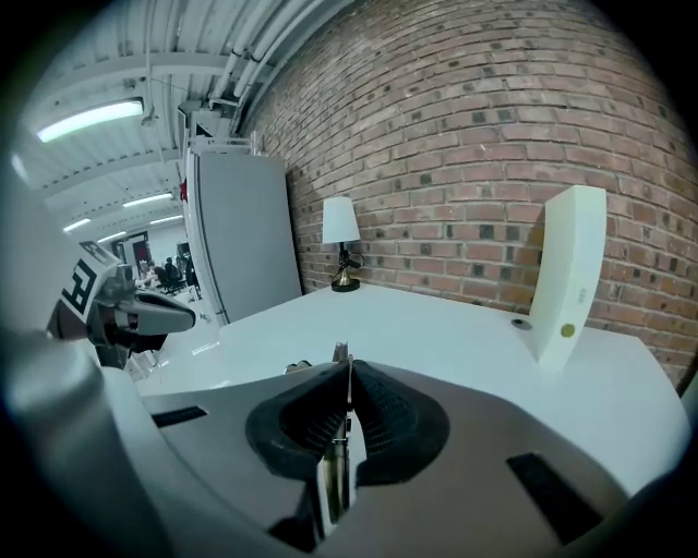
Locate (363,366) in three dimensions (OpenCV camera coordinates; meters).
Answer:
(0.008, 0.056, 0.098)

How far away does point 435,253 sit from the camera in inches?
20.41

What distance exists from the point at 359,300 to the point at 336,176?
590 mm

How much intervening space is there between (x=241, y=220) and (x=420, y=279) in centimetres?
90.7

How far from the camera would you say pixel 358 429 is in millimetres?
187

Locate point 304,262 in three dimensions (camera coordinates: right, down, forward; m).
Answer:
(-0.317, -0.122, 1.088)

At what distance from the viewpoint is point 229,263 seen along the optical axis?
734 mm

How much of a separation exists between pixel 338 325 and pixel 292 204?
91.9 cm

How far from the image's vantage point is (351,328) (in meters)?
0.43

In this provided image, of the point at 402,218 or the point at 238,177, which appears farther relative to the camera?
the point at 238,177

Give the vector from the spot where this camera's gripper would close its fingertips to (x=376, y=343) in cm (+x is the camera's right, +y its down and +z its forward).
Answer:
(6.6, 9.5, 25.7)

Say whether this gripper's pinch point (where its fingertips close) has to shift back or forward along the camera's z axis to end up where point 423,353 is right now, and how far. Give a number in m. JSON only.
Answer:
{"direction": "forward", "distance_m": 0.206}

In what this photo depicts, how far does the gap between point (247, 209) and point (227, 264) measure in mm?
308

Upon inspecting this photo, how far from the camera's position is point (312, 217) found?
2.971 feet

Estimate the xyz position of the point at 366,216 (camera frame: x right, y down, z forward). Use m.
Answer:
(0.065, -0.268, 0.661)

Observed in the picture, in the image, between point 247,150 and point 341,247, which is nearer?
point 341,247

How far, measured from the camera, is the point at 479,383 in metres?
0.21

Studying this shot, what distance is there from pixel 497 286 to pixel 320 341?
542 millimetres

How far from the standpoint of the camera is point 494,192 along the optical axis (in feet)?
1.12

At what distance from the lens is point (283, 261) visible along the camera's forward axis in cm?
96.8

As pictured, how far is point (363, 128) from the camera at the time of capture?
53.5 cm

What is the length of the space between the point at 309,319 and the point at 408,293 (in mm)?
374

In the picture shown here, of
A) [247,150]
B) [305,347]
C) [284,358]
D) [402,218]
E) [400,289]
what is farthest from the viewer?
[247,150]

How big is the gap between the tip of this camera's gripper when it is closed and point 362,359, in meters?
0.24

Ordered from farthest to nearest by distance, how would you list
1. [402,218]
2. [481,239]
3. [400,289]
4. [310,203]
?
[310,203], [400,289], [402,218], [481,239]

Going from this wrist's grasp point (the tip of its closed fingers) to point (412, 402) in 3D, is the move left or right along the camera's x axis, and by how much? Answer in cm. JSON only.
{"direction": "right", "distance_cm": 3.2}
